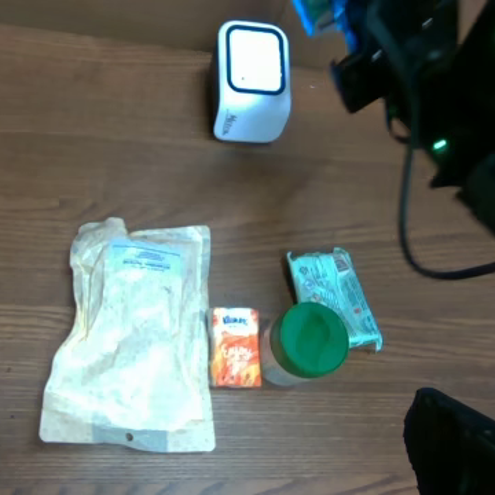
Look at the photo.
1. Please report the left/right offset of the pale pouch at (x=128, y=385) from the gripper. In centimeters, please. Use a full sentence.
To line the gripper up with the pale pouch at (x=128, y=385), it needs to move 5.8 centimeters to the left.
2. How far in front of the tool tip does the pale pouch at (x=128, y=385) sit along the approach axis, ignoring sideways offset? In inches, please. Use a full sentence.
Measured along the approach axis, the fingertips are short of the pale pouch at (x=128, y=385) by 9.4 inches.
